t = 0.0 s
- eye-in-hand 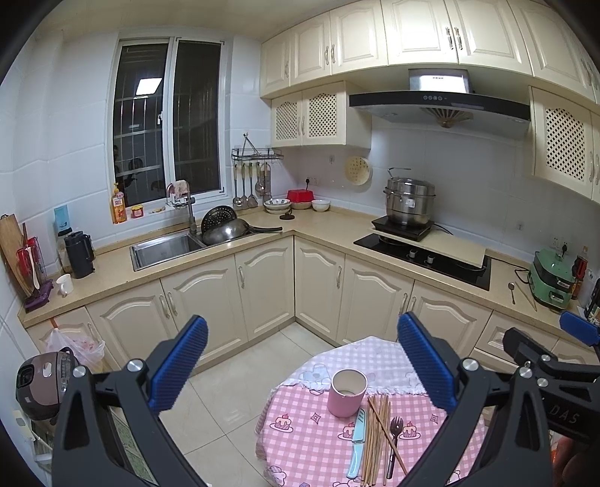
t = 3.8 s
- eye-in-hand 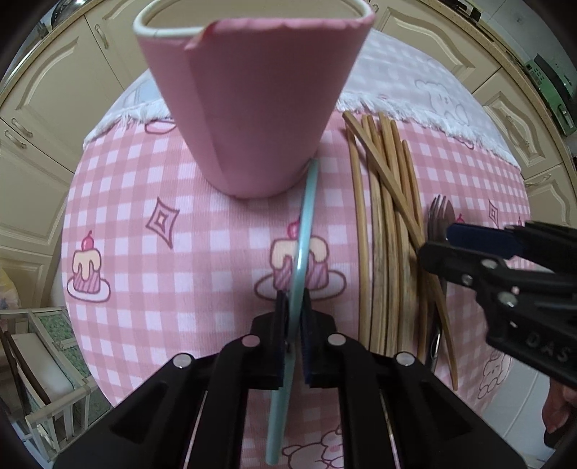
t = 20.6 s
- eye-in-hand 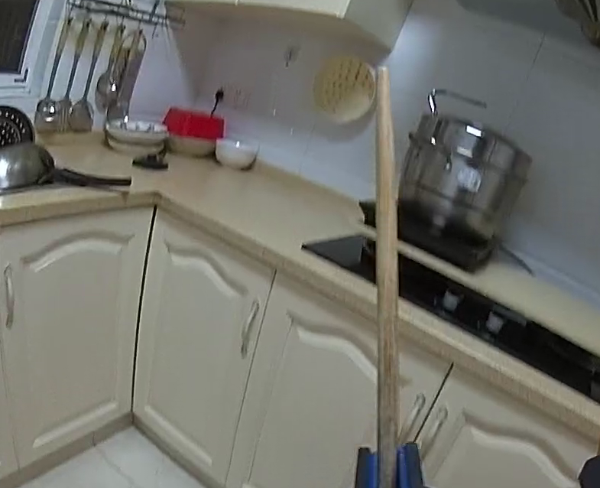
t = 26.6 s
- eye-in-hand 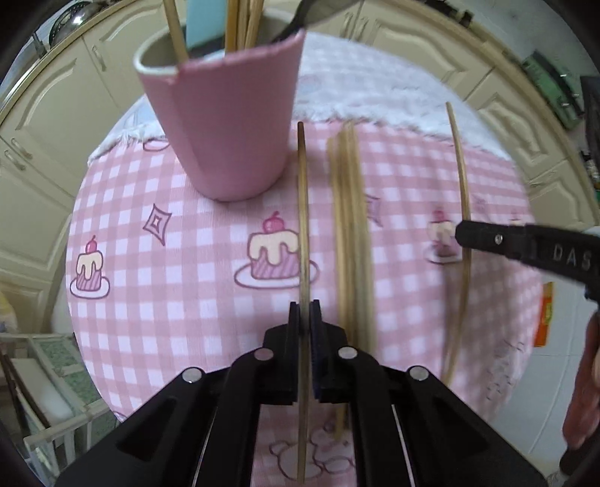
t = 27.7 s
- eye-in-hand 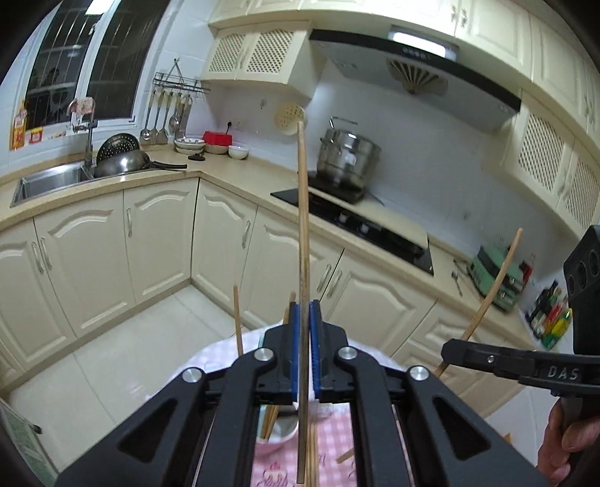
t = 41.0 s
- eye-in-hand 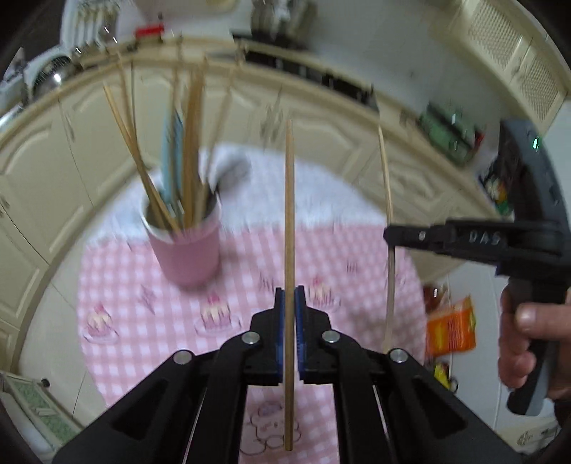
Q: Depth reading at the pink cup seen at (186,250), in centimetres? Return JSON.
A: {"answer_cm": 18.2}
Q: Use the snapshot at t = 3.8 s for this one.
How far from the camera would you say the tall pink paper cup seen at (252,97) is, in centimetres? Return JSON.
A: {"answer_cm": 5.1}
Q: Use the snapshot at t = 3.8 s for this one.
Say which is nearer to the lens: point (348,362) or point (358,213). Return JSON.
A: {"answer": "point (348,362)"}
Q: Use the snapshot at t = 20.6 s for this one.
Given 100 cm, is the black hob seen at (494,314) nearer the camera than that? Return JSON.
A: {"answer": true}
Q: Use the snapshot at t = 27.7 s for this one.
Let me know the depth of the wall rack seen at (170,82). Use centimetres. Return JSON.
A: {"answer_cm": 99.5}
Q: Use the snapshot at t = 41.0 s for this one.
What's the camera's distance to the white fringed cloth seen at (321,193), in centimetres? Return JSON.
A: {"answer_cm": 41.3}
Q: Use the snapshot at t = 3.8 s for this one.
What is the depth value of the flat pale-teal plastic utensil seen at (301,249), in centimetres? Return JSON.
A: {"answer_cm": 12.8}
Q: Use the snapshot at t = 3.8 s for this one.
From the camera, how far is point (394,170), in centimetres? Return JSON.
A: {"answer_cm": 14.6}
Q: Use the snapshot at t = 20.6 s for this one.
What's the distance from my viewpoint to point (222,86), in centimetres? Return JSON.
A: {"answer_cm": 176.6}
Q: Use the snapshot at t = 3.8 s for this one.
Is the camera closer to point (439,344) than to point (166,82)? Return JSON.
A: {"answer": false}
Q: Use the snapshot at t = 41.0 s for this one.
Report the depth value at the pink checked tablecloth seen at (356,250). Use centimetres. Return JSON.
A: {"answer_cm": 36.1}
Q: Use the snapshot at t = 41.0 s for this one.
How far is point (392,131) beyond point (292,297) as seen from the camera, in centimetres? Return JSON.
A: {"answer_cm": 52.0}
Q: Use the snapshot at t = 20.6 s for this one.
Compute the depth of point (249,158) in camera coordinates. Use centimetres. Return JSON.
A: {"answer_cm": 165.4}
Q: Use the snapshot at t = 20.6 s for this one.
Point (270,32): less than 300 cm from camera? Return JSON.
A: {"answer": true}
